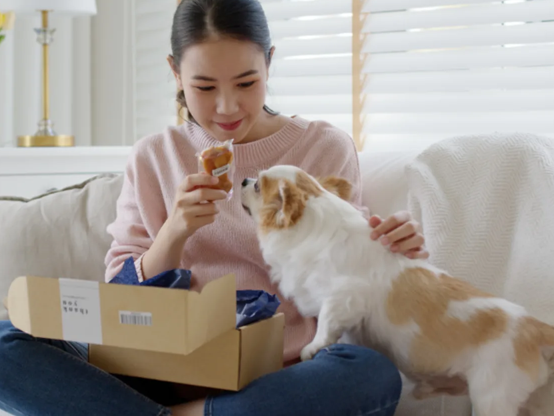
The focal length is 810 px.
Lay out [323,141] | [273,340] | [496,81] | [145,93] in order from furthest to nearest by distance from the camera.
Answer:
[145,93] > [496,81] > [323,141] > [273,340]

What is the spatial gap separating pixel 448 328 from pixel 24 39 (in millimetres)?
2416

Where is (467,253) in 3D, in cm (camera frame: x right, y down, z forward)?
(37, 9, 160)

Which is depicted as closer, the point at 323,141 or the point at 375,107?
the point at 323,141

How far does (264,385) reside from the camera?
1.34m

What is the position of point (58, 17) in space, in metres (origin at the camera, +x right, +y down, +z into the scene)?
(-0.86, -0.75, 3.16)

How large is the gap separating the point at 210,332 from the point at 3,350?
38cm

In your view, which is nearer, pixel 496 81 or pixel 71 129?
pixel 496 81

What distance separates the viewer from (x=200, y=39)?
5.23 ft

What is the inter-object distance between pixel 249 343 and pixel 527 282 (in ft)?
1.83

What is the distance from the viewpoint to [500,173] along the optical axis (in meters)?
1.64

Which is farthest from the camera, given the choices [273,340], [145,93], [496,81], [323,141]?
[145,93]

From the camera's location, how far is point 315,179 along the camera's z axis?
164cm

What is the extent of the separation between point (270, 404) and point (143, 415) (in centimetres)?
21

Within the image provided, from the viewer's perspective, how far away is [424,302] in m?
1.40

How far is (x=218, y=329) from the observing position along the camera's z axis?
1.27 meters

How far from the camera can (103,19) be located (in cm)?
341

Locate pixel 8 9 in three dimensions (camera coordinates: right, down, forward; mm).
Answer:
(-919, -677, 2761)

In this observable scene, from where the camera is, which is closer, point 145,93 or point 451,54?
point 451,54

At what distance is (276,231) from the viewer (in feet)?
4.91

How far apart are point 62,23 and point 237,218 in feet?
6.49

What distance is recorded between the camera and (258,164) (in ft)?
5.69

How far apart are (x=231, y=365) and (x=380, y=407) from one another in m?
0.27
